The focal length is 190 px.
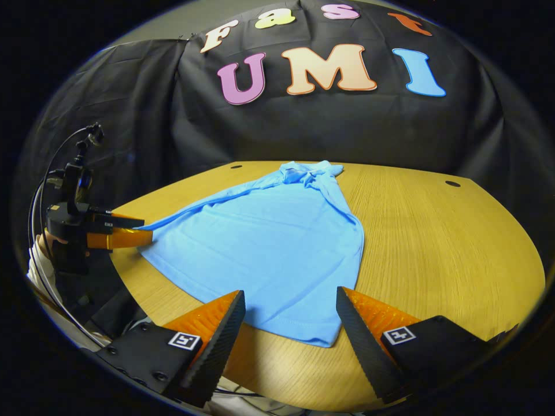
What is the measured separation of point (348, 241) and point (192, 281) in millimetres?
212

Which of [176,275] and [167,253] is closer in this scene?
[176,275]

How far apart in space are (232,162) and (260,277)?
2.778 ft

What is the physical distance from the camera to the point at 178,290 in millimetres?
181

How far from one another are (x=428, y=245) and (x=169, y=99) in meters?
1.31

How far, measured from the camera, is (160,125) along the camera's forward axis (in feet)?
2.58

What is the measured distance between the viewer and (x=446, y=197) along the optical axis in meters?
0.31

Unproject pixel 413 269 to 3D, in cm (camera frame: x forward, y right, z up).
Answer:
(16.0, 15.6, -8.0)

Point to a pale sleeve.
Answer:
[34, 271]

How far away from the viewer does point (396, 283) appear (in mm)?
151

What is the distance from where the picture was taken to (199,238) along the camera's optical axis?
287mm

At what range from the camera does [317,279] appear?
0.599 feet

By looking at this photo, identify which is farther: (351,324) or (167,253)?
(167,253)

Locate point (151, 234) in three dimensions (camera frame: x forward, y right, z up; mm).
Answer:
(278, -232, -53)

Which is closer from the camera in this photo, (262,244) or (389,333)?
(389,333)

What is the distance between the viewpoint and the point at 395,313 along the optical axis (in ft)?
0.27

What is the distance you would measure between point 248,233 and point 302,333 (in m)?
0.19

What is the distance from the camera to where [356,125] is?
1.989 feet
